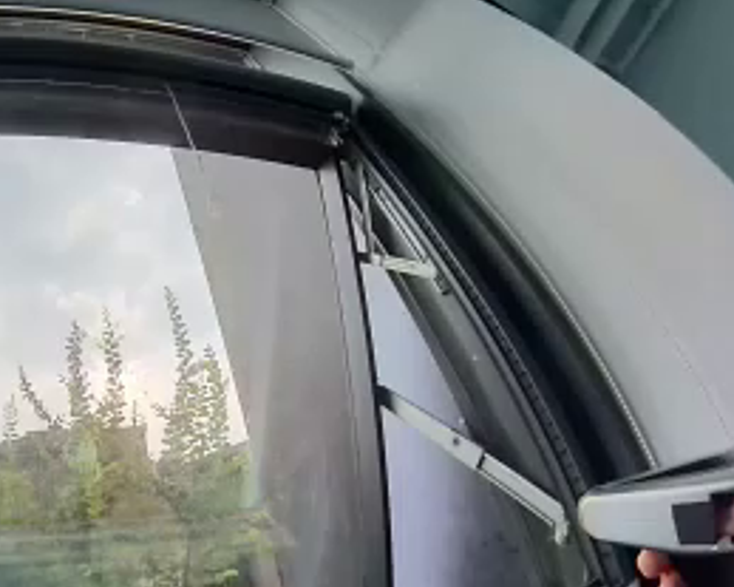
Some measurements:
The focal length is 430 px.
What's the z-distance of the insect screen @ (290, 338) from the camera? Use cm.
Looks like 64.3 cm.
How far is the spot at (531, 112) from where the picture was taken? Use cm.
Roughly 57.3 cm.
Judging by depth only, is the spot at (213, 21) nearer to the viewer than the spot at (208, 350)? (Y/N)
N
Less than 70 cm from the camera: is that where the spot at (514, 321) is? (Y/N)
Y
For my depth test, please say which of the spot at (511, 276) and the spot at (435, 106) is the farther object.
The spot at (435, 106) is more distant.
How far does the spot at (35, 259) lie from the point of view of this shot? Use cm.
Looks like 44.5 cm.
